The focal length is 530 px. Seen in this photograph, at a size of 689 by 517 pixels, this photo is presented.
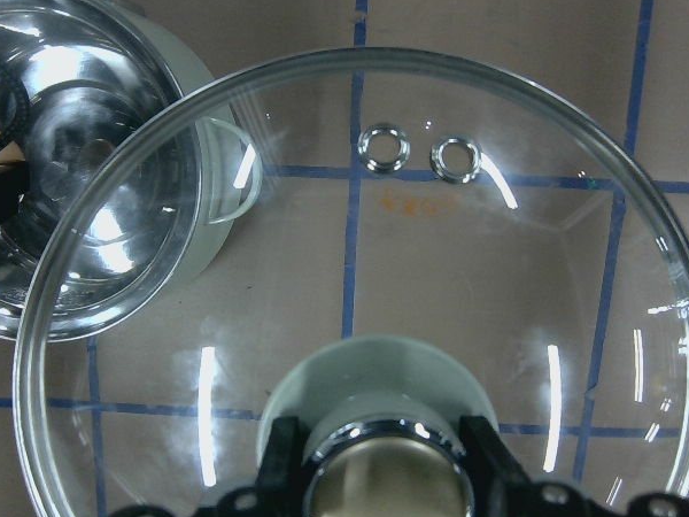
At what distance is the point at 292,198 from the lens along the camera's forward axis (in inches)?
18.33

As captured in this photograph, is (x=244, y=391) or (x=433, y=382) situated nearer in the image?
(x=433, y=382)

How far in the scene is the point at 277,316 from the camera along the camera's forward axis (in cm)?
48.5

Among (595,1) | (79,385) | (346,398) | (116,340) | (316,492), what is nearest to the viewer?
(316,492)

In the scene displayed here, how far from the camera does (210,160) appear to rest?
1.154 feet

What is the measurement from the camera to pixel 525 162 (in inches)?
15.27

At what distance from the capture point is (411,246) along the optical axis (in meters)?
0.47

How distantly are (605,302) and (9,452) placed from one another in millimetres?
591

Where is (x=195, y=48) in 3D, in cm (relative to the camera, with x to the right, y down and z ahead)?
(-12.7, -17.9, 45.1)

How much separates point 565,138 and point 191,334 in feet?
1.09

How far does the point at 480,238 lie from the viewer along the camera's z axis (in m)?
0.45

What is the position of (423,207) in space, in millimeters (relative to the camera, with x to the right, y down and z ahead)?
(66, -43, 447)

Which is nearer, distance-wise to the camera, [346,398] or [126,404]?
[346,398]

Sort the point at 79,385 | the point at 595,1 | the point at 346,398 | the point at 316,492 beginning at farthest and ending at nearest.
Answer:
1. the point at 79,385
2. the point at 595,1
3. the point at 346,398
4. the point at 316,492

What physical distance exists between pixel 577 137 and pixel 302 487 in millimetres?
141

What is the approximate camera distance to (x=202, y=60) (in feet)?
1.48

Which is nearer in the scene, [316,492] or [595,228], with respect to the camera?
[316,492]

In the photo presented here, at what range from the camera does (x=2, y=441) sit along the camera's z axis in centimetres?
53.1

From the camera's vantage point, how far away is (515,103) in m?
0.18

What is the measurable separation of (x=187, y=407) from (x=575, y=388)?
341 mm

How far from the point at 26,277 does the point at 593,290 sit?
18.47 inches

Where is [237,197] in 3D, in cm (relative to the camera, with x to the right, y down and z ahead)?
(-8.0, -4.6, 39.7)

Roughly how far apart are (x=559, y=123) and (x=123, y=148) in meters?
0.15
